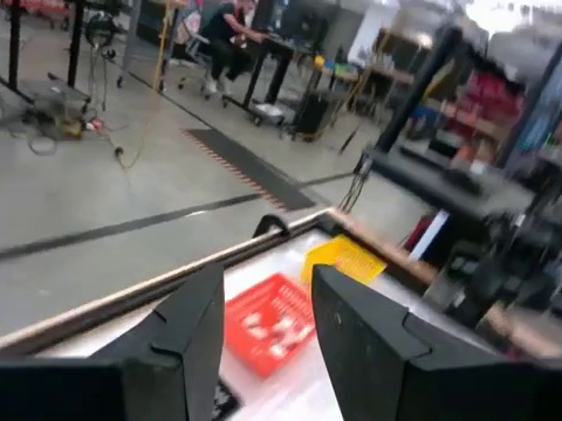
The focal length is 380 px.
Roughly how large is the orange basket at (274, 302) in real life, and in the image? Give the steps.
Actual span ≈ 11.6 cm
Edge pixels: (242, 292), (295, 353)
Span in pixels = √((295 − 242)² + (353 − 292)²) = 81 px
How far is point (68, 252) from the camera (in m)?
1.821
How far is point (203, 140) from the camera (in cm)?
362.6
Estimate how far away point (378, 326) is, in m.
0.069
